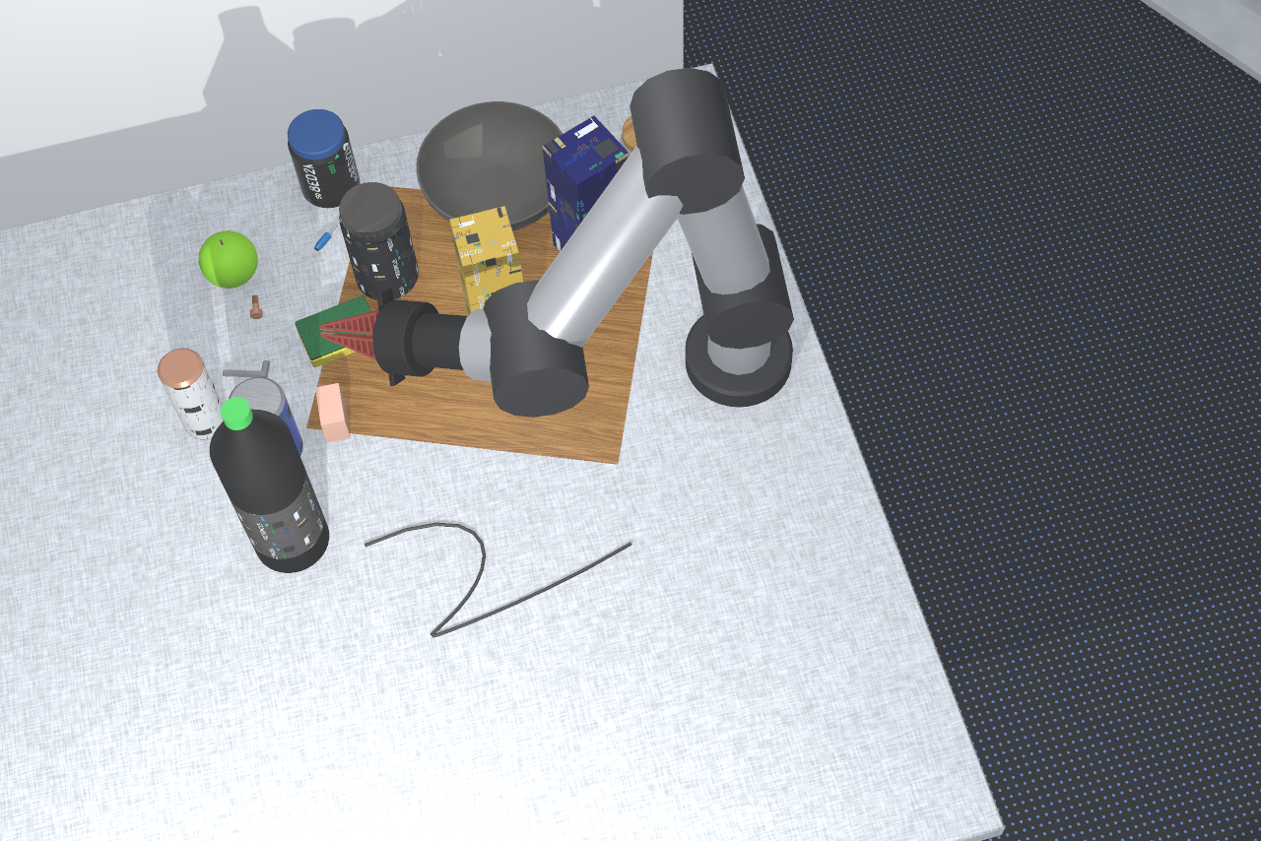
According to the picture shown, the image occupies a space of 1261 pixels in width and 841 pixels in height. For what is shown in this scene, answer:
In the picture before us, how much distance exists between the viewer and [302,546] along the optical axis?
2.09 metres

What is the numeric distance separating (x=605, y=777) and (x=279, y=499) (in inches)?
18.27

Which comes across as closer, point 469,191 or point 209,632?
point 209,632

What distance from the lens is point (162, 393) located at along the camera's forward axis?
225.1cm

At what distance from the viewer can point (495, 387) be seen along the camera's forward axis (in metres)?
1.89

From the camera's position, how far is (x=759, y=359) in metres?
2.19

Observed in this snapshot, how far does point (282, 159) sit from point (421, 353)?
0.84 m

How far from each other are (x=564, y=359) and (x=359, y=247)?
0.44m

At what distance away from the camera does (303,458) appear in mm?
2203

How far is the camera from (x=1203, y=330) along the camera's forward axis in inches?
130.64

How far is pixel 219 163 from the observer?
265.6 cm

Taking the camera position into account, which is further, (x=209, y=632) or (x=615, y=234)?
(x=209, y=632)

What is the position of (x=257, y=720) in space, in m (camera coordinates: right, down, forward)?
(-0.414, 0.333, 2.047)

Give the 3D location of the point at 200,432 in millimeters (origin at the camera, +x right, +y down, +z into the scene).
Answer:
(-514, 15, 2199)

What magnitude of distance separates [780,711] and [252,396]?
69.6cm

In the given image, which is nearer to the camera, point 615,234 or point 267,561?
point 615,234

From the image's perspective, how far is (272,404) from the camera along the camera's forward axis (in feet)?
6.89
